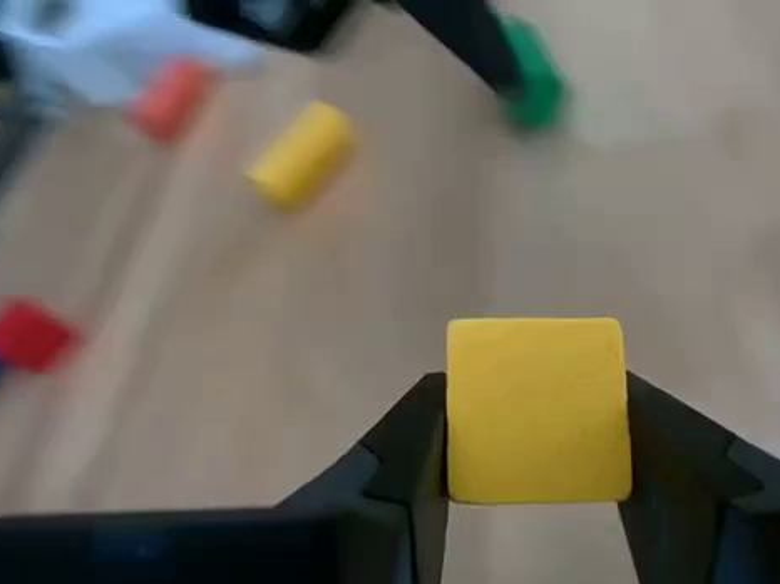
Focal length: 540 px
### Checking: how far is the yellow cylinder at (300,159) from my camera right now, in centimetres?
~30.1 cm

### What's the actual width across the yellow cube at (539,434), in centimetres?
~2.9 cm

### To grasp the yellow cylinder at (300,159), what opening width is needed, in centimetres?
~3.5 cm

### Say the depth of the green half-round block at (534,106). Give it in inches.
~10.7 in

